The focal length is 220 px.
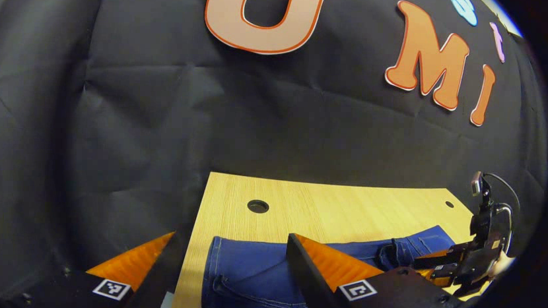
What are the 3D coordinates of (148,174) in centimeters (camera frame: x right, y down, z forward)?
(-34.1, 6.8, 50.6)

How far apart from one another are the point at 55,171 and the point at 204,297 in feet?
1.459

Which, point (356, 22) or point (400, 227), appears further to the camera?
point (400, 227)

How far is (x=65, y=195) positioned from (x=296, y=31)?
2.362 ft

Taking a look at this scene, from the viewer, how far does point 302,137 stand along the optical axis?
583 millimetres

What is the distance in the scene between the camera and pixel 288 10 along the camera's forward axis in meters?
0.366

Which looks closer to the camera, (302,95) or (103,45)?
(103,45)

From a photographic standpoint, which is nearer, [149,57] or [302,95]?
[149,57]

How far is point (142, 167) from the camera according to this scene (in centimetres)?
48.7

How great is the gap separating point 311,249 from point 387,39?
574mm

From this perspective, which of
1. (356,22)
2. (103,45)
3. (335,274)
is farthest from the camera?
(356,22)

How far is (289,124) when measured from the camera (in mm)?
554

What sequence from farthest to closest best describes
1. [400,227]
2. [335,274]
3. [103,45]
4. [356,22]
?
[400,227]
[356,22]
[103,45]
[335,274]

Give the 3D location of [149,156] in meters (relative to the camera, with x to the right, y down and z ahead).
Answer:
(-0.325, 0.010, 0.486)

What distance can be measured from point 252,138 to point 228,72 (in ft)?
0.694

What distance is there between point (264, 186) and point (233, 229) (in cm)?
21.4

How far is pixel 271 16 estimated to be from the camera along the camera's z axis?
381 millimetres

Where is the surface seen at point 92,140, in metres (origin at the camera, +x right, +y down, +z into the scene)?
(-0.430, -0.033, 0.368)

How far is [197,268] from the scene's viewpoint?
1.022ft

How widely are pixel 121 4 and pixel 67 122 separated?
0.328 metres

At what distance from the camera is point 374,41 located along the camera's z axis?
1.392ft

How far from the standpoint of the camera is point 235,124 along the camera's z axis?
532 millimetres

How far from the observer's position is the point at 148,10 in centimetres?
28.9
